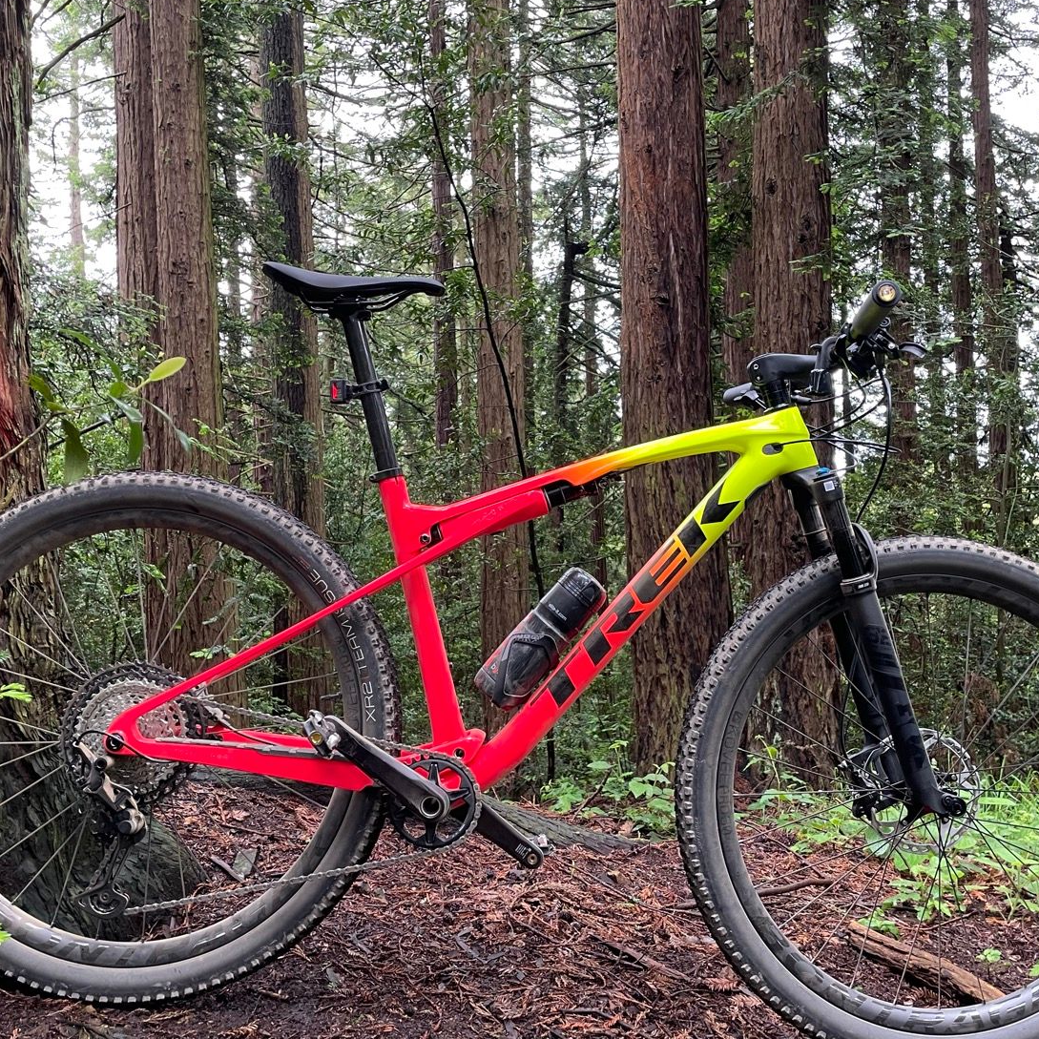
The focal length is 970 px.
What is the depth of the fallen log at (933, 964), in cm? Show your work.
Edges: (847, 932), (1001, 997)
Actual size ≈ 37.8 cm
Size in pixels = sqrt((1001 - 847)^2 + (997 - 932)^2) = 167 px
Depth = focal length * actual size / size in pixels = 970 * 37.8 / 167 = 219.6 cm
